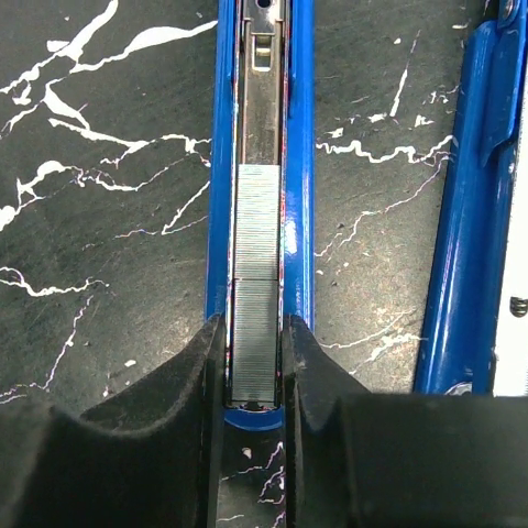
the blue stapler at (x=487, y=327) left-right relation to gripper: right
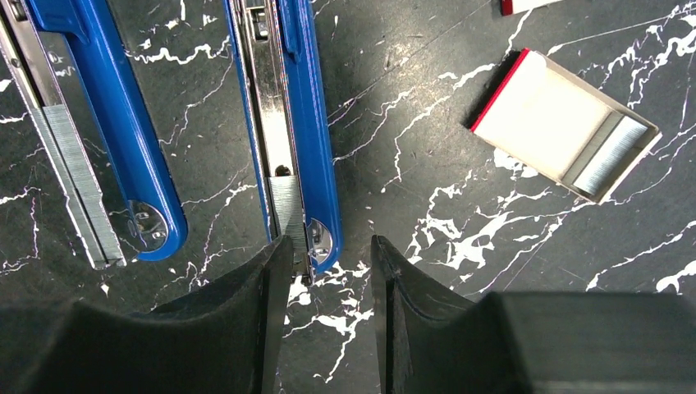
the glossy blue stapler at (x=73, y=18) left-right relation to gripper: left
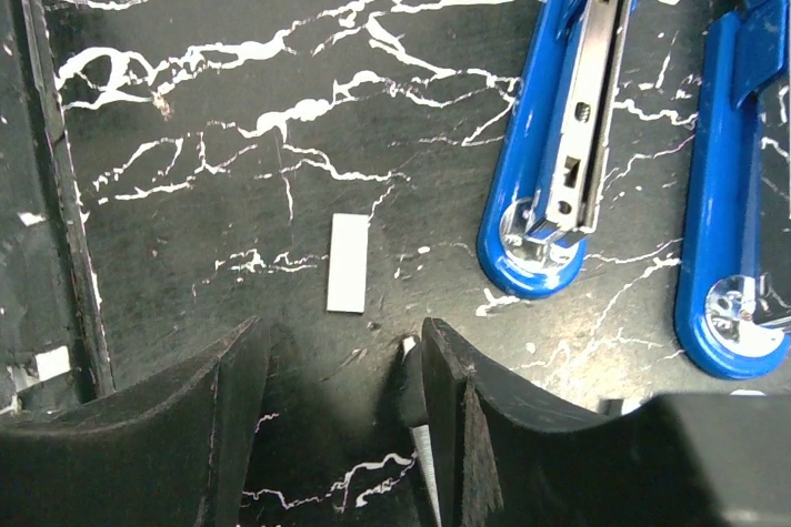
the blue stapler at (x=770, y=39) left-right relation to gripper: right
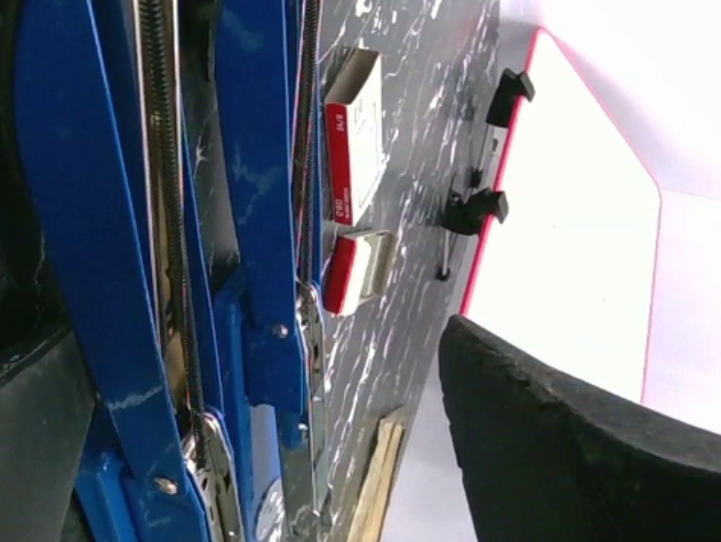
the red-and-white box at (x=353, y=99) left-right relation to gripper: right
